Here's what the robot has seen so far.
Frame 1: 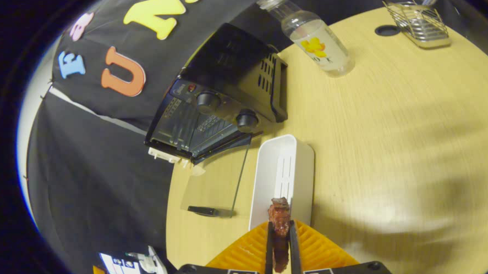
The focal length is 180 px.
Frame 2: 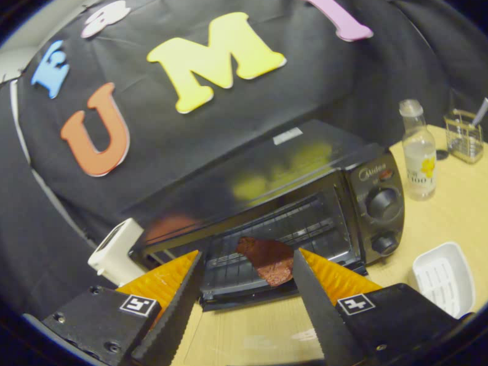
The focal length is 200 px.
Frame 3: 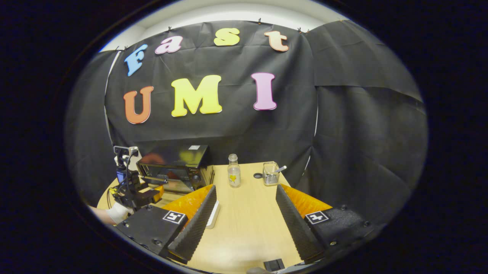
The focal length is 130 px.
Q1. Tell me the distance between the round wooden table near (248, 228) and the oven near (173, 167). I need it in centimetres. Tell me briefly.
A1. About 37.5 cm, straight-line.

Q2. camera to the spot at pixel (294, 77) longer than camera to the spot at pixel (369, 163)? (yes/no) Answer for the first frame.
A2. Yes

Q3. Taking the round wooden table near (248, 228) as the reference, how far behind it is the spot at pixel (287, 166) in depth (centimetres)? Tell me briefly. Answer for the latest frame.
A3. About 65.8 cm further away.

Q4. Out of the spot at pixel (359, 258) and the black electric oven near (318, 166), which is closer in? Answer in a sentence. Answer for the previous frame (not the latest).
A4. The black electric oven near (318, 166) is closest.

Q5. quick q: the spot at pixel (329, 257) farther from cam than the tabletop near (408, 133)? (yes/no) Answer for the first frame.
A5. No

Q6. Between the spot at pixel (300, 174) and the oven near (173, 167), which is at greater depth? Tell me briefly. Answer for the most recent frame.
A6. The spot at pixel (300, 174), I'd say.

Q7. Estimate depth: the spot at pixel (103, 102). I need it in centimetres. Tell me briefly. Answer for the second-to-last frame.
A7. Maybe 49.7 cm.

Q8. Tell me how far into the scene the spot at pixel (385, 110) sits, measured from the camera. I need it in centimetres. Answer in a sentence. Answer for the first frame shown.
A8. The spot at pixel (385, 110) sits about 15.6 cm away.

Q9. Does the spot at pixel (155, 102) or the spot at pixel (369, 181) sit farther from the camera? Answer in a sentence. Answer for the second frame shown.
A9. The spot at pixel (155, 102) is further away.

